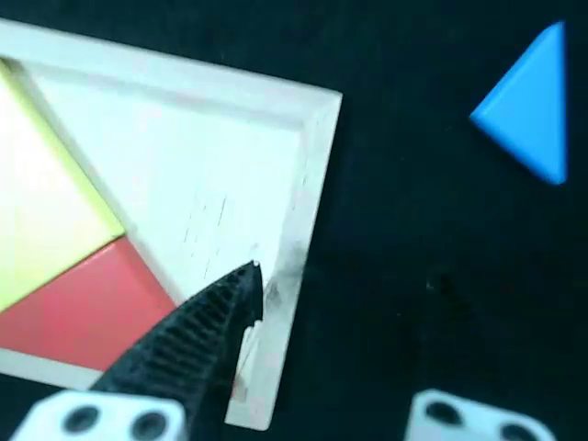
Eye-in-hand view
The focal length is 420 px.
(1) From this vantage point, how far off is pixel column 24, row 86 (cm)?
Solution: Maybe 14 centimetres.
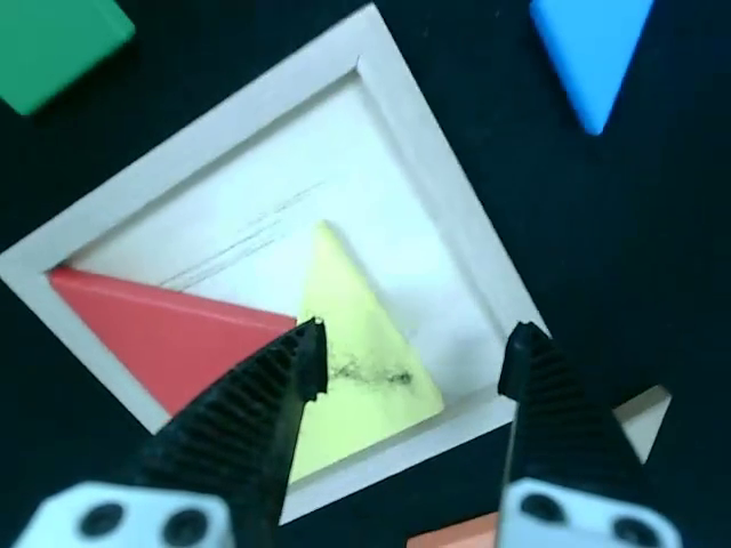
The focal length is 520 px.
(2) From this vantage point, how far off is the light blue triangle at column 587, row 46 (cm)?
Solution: Maybe 12 centimetres.
